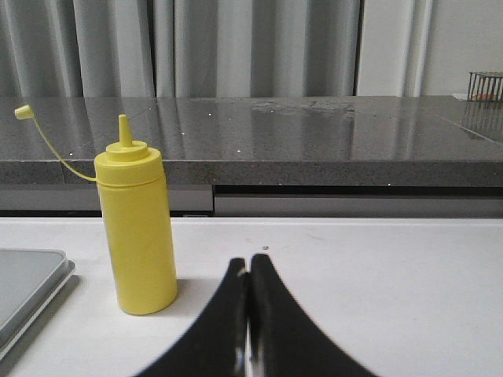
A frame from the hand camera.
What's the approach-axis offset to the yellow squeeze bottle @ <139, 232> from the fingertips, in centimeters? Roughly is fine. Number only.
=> 22
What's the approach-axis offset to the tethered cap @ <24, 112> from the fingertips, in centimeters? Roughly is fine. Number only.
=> 21
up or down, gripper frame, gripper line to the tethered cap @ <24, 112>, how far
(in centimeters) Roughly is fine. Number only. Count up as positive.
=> 1
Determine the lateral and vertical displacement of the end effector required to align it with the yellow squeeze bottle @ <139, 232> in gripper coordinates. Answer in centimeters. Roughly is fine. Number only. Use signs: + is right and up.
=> -11, -10
